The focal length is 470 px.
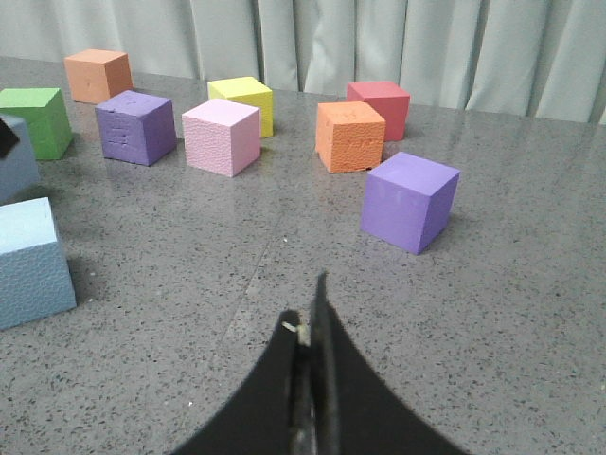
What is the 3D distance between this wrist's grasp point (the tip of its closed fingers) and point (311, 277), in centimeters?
25.8

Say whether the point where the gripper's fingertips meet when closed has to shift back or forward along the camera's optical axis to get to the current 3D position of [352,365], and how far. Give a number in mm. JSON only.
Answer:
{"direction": "back", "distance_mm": 31}

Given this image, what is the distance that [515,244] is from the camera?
0.425 metres

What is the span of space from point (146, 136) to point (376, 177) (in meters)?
0.258

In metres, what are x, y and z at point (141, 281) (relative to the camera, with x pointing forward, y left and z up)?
(0.363, 0.123, -0.050)

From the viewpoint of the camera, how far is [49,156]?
1.704 ft

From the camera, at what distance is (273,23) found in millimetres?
708

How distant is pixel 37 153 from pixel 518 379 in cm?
50.8

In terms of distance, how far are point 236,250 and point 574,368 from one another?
262 millimetres

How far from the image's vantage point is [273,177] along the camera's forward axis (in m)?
0.510

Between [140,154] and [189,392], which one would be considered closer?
[189,392]

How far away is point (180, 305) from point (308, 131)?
34.7 centimetres

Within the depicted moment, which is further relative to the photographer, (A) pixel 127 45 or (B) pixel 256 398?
(A) pixel 127 45

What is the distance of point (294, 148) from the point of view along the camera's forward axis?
0.578 meters

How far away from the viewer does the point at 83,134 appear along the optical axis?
0.583 meters

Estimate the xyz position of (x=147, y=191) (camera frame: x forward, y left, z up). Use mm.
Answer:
(474, 155, 25)

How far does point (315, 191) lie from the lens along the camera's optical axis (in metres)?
0.491

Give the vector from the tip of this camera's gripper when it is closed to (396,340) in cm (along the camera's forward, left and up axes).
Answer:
(20.6, -6.3, -5.4)

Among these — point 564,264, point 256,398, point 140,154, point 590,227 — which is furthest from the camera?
point 140,154

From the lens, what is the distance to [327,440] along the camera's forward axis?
0.239ft

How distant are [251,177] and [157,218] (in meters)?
0.116

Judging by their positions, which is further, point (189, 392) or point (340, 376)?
point (189, 392)

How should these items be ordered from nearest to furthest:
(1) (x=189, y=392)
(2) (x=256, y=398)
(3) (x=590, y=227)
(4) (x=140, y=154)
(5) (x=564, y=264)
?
(2) (x=256, y=398) < (1) (x=189, y=392) < (5) (x=564, y=264) < (3) (x=590, y=227) < (4) (x=140, y=154)

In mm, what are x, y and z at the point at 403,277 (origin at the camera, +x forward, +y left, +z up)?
(380, -85, -49)

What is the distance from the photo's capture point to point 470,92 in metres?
0.725

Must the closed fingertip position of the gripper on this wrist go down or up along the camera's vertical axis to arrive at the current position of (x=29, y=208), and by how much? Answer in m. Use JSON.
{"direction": "up", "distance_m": 0.038}

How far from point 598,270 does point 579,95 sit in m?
0.384
